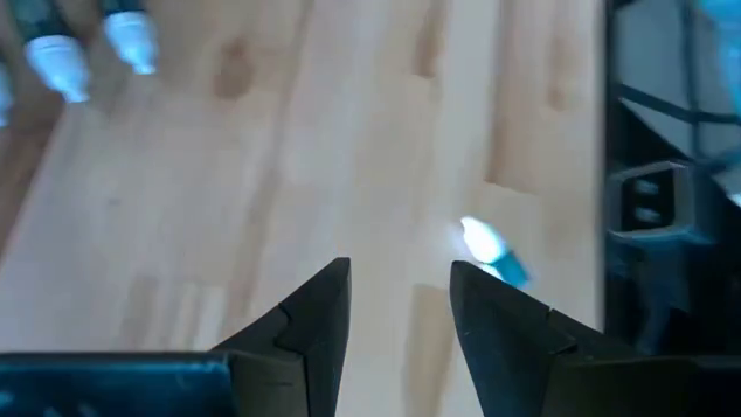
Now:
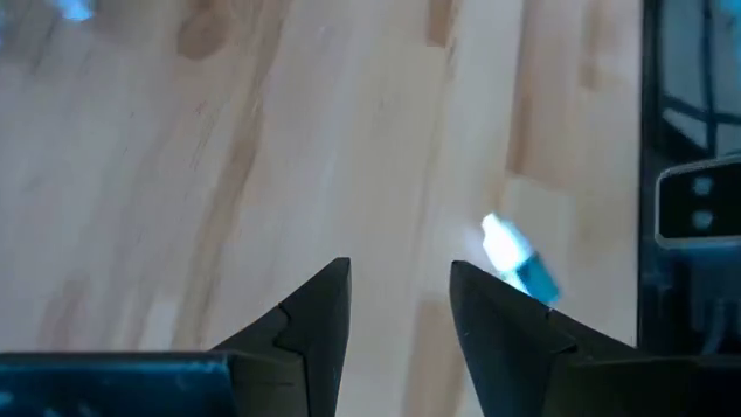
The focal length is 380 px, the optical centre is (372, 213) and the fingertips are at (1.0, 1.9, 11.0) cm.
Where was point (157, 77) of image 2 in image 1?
[202, 115]
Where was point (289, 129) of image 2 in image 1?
[307, 150]
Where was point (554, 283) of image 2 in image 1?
[526, 272]
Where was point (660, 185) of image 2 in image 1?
[615, 187]
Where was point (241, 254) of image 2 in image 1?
[274, 251]
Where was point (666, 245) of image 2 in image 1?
[622, 238]
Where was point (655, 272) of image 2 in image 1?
[614, 262]
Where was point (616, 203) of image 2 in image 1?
[577, 206]
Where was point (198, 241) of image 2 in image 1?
[240, 242]
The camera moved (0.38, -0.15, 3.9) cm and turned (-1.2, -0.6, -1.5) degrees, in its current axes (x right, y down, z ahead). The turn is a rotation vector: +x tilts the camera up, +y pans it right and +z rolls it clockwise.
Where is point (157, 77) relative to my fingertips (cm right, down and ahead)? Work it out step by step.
Match in image 1: (202, 115)
Lens distortion: small
Corrected for the turn = (202, 115) rotated by (1.2, 0.6, 1.5) degrees = (209, 103)
Shift in x = 209 - 157 = 52 px
Pixels from centre = 209 - 372 = -163 px
Depth = (focal length * move right - pixels from centre * move ahead) / shift = (380 * 0.38 - (-163) * 3.9) / 52 = (144.4 - (-635.7)) / 52 = 780.1 / 52 = 15.0 cm
Right of the camera = (x - centre x) * depth / focal length = (157 - 372) * 15.0 / 380 = -8.5 cm
Down from the camera = (y - centre y) * depth / focal length = (77 - 213) * 15.0 / 380 = -5.4 cm
Offset = (right, down, depth) - fingertips = (-8.5, -5.4, 15.0) - (1.0, 1.9, 11.0) = (-9.5, -7.3, 4.0) cm
Would the fingertips close on that exact spot? no
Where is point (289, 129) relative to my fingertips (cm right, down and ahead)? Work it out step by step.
Match in image 1: (307, 150)
Lens distortion: small
Corrected for the turn = (307, 150) rotated by (1.2, 0.6, 1.5) degrees = (313, 140)
Shift in x = 313 - 289 = 24 px
Pixels from centre = 313 - 372 = -59 px
Depth = (focal length * move right - pixels from centre * move ahead) / shift = (380 * 0.38 - (-59) * 3.9) / 24 = (144.4 - (-230.1)) / 24 = 374.5 / 24 = 15.6 cm
Right of the camera = (x - centre x) * depth / focal length = (289 - 372) * 15.6 / 380 = -3.4 cm
Down from the camera = (y - centre y) * depth / focal length = (129 - 213) * 15.6 / 380 = -3.4 cm
Offset = (right, down, depth) - fingertips = (-3.4, -3.4, 15.6) - (1.0, 1.9, 11.0) = (-4.4, -5.3, 4.6) cm
Would the fingertips close on that exact spot? no
